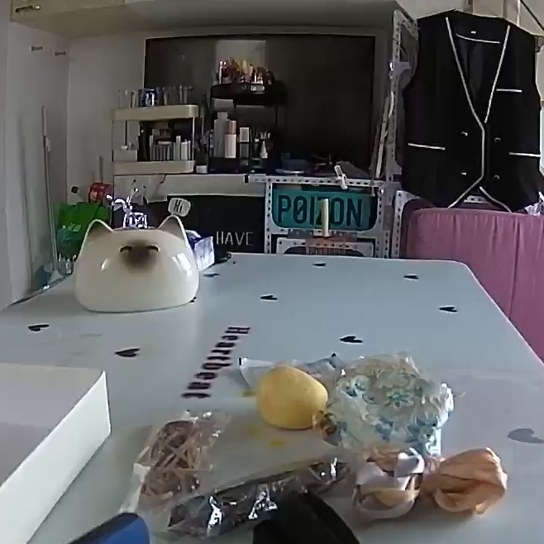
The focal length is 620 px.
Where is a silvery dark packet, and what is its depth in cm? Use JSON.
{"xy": [249, 495], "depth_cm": 34.4}
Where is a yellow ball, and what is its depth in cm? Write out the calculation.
Pixel: (292, 398)
Edge pixels: (276, 426), (303, 372)
Apparent size = √((303 - 276)² + (426 - 372)²) = 60 px
Actual size ≈ 4.7 cm
Distance from the camera = focal length × actual size / apparent size = 620 × 4.7 / 60 = 48.6 cm
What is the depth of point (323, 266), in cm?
107.8
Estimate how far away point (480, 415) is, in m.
0.525
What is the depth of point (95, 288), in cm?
76.1
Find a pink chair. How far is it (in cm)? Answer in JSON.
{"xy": [517, 280], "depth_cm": 191.8}
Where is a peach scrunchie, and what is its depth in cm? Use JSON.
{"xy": [468, 479], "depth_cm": 37.1}
